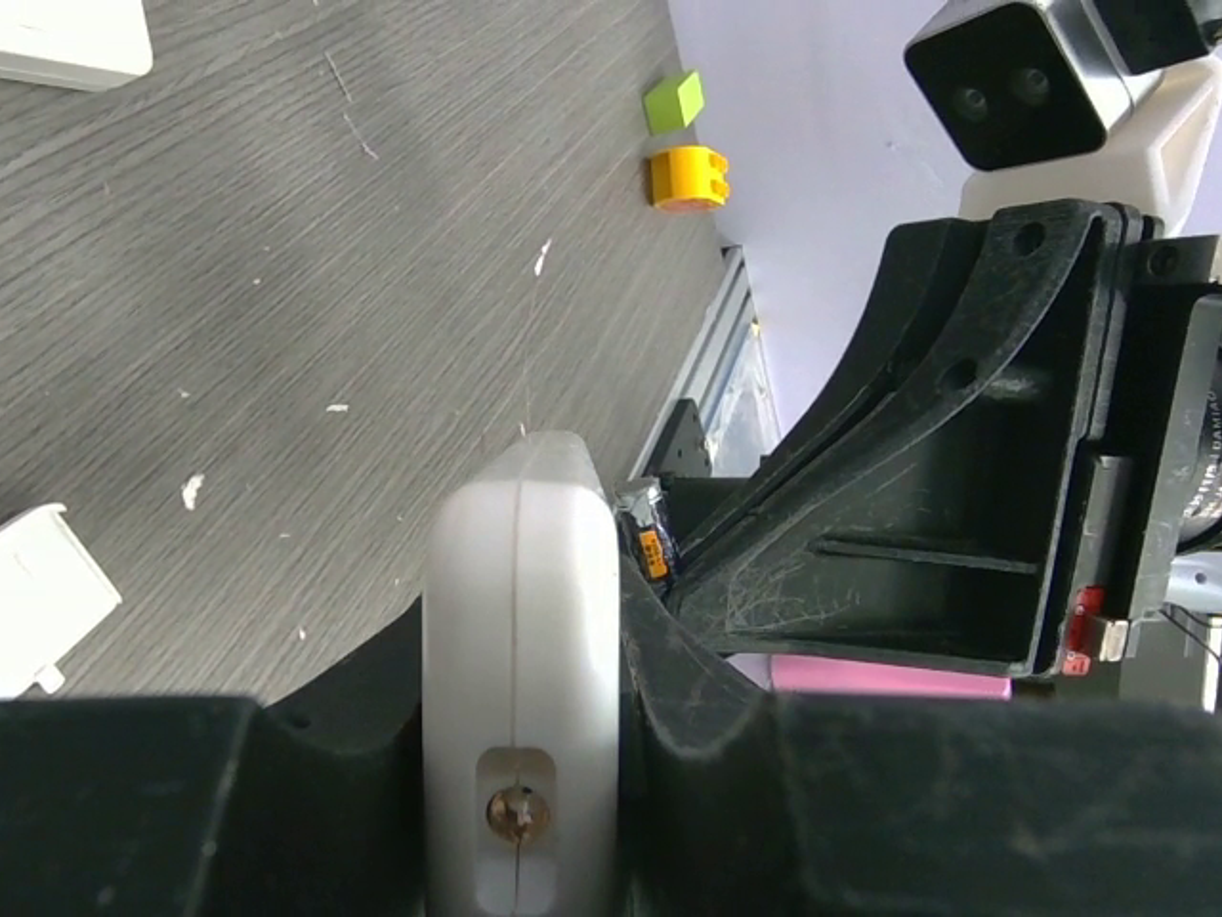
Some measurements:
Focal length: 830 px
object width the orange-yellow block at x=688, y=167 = 47 millimetres
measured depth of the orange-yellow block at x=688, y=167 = 524 millimetres
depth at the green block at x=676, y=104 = 529 millimetres
